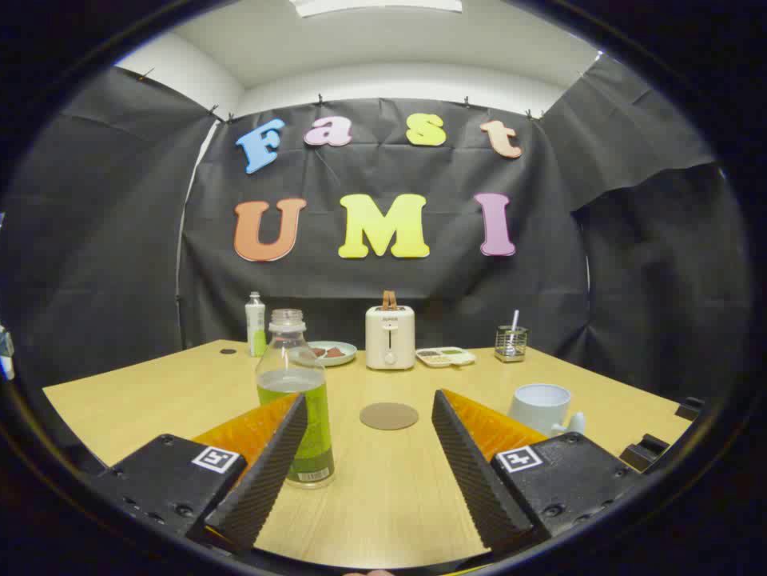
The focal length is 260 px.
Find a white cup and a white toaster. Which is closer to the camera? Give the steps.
White cup: at (538, 406), depth: about 20.6 cm
White toaster: at (388, 322), depth: about 60.6 cm
Depths: 20.6 < 60.6
Closer: white cup
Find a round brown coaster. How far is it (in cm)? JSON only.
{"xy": [385, 417], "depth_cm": 35.4}
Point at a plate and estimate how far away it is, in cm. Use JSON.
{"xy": [324, 345], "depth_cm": 79.3}
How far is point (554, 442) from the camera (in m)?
0.062
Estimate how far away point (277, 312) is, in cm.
18.8
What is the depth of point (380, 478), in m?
0.193
